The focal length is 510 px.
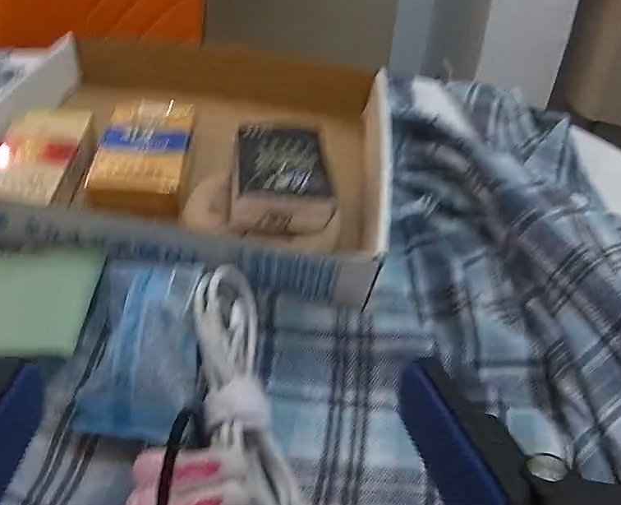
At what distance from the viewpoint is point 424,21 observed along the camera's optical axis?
1.50 metres

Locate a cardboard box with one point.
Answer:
(374, 179)

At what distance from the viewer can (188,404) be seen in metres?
0.17

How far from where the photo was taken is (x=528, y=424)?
0.19 metres

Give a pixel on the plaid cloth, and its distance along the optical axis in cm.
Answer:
(304, 327), 21.9 cm

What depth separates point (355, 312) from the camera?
0.728 feet

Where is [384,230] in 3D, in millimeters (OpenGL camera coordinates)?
(33, 9, -219)

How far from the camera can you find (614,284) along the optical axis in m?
0.22

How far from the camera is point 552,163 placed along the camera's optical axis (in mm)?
335

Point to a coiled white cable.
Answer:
[233, 367]

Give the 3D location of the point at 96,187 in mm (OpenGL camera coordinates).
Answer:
(-112, 34, -247)

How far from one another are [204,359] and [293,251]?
58mm

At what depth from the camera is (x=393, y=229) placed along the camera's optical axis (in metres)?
0.28

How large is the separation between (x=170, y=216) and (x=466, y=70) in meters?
1.17

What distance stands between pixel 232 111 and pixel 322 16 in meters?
0.76

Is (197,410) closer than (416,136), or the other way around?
(197,410)

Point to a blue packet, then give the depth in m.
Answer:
(139, 352), 0.170 m

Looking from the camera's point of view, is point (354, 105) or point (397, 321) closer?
point (397, 321)

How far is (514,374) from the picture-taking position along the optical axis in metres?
0.22

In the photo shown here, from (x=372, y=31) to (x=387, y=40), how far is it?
4.1 centimetres

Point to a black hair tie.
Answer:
[177,491]

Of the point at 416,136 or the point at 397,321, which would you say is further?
the point at 416,136
